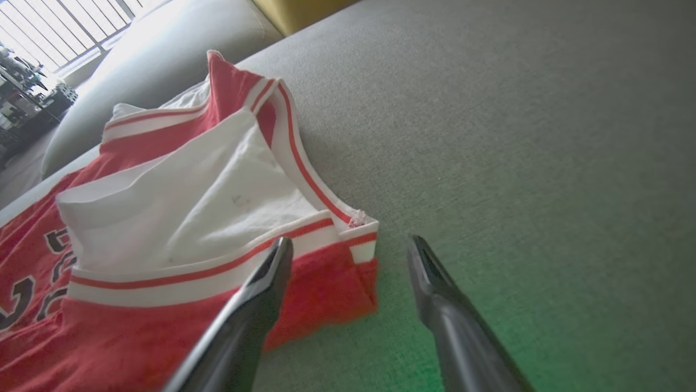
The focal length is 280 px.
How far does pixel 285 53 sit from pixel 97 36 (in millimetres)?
3513

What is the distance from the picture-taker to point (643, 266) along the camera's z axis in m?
0.103

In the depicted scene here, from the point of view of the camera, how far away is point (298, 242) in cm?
12.3

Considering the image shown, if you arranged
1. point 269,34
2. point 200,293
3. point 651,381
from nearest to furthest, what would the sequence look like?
point 651,381
point 200,293
point 269,34

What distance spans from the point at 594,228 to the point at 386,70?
172 millimetres

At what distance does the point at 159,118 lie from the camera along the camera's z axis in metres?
0.231

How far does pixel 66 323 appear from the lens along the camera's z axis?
0.443 ft

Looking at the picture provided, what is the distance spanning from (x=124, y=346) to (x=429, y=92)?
0.219 metres

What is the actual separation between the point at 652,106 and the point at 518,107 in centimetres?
6.2

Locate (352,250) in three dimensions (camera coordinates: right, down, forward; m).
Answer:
(0.002, 0.025, 0.128)

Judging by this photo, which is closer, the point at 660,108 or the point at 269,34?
the point at 660,108

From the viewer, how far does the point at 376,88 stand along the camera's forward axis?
0.213 m

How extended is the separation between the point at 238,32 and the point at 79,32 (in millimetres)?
3244

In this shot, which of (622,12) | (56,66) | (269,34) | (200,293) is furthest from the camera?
(56,66)

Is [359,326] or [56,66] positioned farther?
[56,66]

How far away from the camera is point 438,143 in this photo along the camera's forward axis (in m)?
0.163

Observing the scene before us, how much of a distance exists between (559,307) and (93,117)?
0.732m

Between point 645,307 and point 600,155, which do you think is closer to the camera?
point 645,307

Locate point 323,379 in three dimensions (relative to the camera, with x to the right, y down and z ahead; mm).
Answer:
(-9, 72, 109)

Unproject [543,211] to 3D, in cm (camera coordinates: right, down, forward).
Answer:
(8.6, 0.7, 12.5)

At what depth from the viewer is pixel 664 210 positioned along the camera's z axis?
0.364ft

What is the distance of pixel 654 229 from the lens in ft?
0.355

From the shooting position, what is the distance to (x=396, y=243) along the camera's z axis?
0.439 ft
